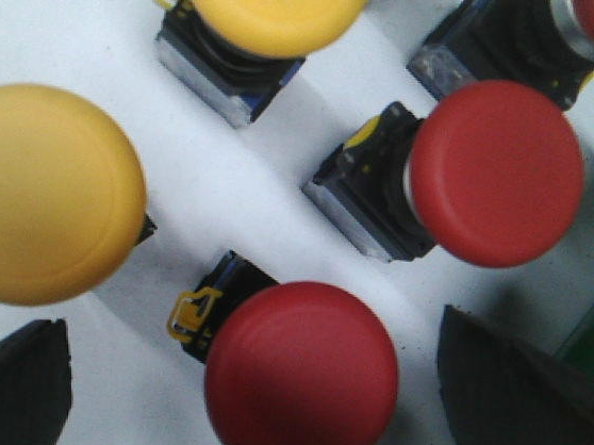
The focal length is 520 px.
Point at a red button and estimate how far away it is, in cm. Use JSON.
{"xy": [301, 364], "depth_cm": 9.8}
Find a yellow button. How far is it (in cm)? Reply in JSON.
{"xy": [30, 196], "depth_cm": 8.8}
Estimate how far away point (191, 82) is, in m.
0.160
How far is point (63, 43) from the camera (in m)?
0.161
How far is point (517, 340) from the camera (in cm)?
8.5
